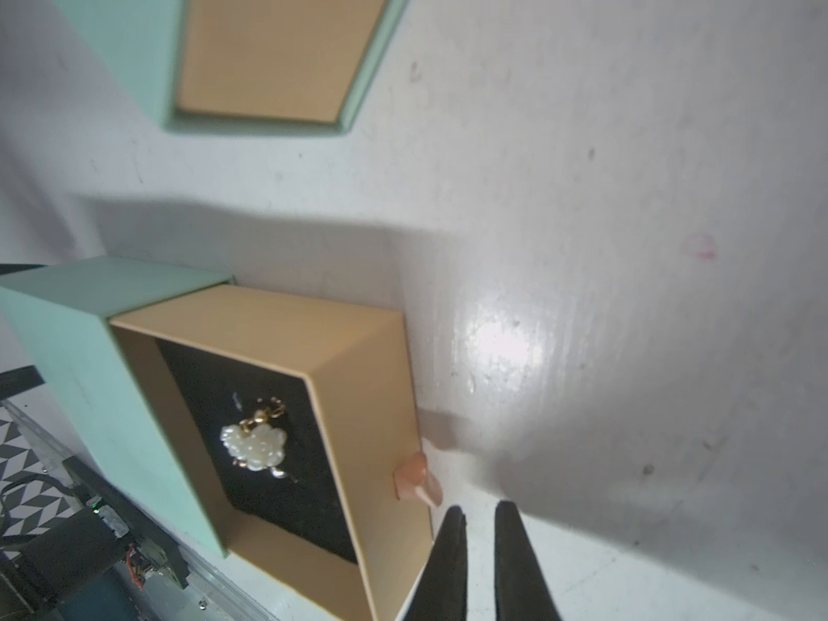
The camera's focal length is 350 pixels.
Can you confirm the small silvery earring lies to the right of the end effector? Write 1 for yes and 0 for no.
0
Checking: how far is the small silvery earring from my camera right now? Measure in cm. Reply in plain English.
The small silvery earring sits 11.1 cm from the camera.
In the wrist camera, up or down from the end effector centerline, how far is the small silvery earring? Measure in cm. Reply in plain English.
Relative to where the jaws point in the wrist view, the small silvery earring is 0.5 cm up.
